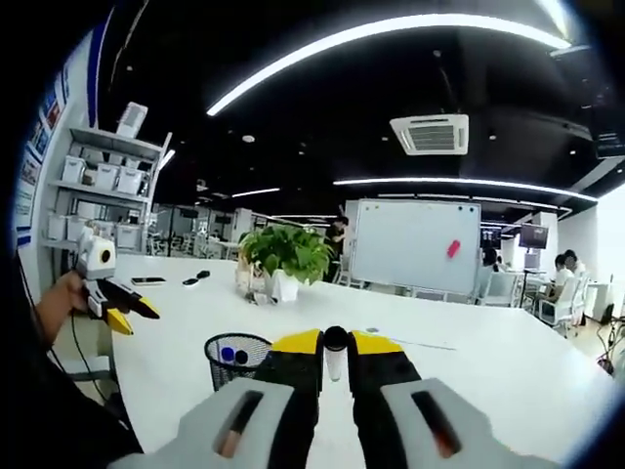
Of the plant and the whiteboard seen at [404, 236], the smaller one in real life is the plant.
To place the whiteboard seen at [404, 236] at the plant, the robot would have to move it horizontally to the left in the image.
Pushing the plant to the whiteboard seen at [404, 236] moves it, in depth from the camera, farther
